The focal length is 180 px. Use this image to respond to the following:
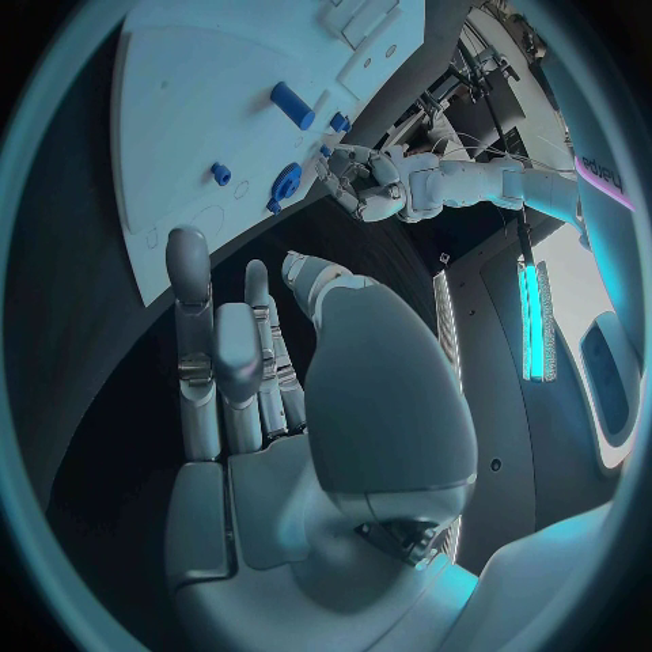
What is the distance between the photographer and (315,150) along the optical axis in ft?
0.856

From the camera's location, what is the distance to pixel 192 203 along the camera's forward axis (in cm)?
13.3

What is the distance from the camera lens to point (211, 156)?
0.113 metres

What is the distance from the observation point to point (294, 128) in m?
0.170

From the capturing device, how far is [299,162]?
0.838 ft

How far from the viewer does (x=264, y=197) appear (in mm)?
254

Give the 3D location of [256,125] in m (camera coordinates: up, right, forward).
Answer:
(0.148, -0.060, 0.125)

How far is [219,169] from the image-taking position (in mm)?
114

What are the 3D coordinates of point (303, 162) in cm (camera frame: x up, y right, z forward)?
(22.2, -2.9, 26.6)

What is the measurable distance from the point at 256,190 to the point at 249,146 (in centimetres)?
8.2

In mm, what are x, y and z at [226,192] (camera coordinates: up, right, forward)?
(118, -104, 167)

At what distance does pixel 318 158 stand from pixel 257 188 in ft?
0.510

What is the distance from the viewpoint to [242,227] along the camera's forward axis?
26.9cm

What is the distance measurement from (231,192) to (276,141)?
0.229 ft

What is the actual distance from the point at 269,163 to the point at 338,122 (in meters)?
0.115

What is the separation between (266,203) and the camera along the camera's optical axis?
278 mm
